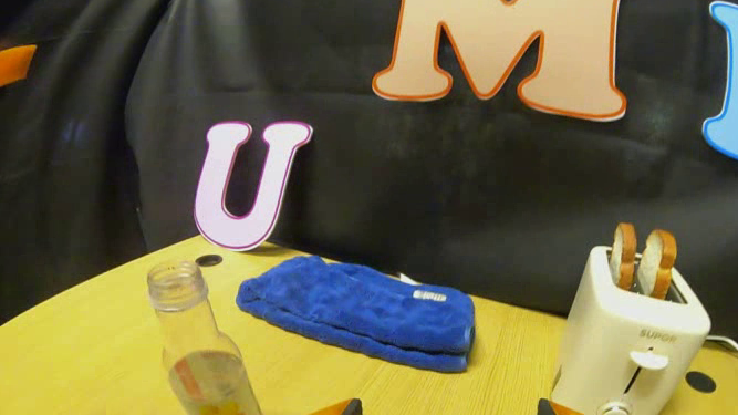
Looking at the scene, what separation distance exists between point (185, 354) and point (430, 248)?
48.1 cm

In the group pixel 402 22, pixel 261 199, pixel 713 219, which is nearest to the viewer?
pixel 713 219

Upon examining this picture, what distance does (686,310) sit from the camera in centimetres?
20.8

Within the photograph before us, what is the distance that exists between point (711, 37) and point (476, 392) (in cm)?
66.6

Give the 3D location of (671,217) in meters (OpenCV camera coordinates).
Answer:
(0.427, -0.001, 0.378)

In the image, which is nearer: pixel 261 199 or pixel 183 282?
pixel 183 282

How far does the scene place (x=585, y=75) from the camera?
1.344 feet

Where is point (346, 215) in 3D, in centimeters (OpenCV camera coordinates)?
(-4.3, 1.6, 68.3)

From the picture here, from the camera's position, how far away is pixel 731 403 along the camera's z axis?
200 millimetres

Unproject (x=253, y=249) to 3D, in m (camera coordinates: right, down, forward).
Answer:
(-0.255, 0.094, 0.747)

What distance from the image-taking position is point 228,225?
729mm

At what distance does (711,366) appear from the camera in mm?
287

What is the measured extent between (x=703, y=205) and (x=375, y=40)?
601 mm

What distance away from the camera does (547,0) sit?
15.73 inches

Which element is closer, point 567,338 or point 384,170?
point 567,338

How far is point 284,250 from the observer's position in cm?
73.9

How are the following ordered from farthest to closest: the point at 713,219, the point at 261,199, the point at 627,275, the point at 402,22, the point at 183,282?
the point at 261,199
the point at 402,22
the point at 713,219
the point at 627,275
the point at 183,282

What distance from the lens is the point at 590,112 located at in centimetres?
42.2

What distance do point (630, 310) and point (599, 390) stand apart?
3.80 inches

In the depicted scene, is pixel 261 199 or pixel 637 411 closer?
pixel 637 411

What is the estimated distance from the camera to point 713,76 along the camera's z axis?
29.8 cm

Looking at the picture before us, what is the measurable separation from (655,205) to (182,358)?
581 millimetres

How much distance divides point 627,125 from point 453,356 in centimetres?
43.4
